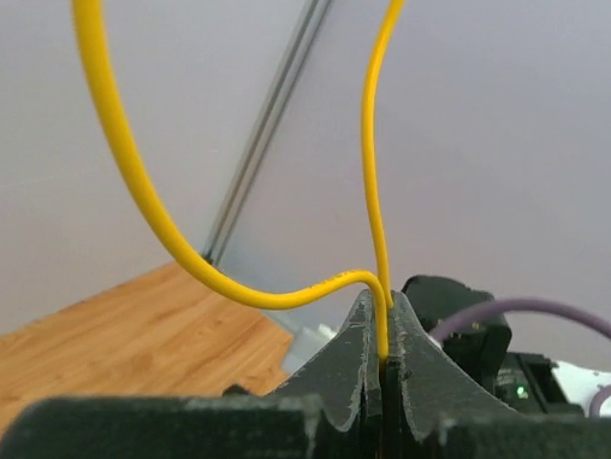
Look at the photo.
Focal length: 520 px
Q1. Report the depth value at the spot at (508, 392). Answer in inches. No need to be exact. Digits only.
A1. 13

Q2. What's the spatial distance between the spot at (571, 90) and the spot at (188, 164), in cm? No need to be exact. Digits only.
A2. 59

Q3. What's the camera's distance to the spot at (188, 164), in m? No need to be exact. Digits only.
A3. 0.85

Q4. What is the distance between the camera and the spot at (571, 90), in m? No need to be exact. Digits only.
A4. 0.70

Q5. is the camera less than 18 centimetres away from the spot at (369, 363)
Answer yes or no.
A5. Yes.

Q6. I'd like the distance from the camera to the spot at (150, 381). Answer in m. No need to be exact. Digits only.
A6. 0.75

